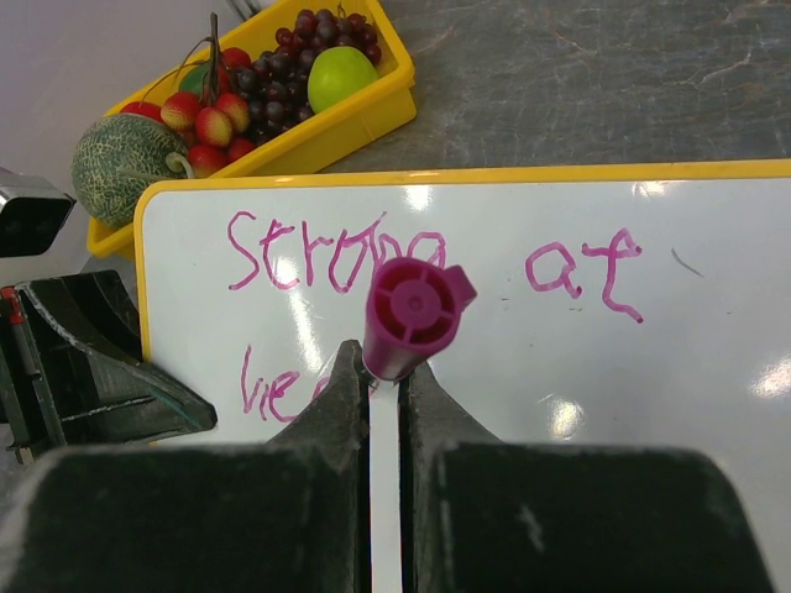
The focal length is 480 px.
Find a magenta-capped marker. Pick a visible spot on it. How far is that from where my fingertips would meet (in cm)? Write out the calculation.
Where the fingertips would meet: pixel (386, 356), depth ≈ 14.9 cm
Magenta-capped marker: pixel (418, 299), depth ≈ 6.9 cm
Forward = object depth − fingertip depth = 6.9 − 14.9 = -8.0 cm
Right of the fingertips ≈ 0.6 cm
Down from the fingertips ≈ -1.8 cm
Straight-line distance = √(forward² + right² + down²) = √((-8.0)² + 0.6² + (-1.8)²) = 8.2 cm
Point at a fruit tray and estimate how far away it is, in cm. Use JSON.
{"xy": [380, 108], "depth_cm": 44.9}
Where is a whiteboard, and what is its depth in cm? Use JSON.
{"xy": [627, 321], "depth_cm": 17.2}
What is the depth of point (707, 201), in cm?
15.7
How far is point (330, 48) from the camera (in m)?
0.47
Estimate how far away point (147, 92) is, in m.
0.59
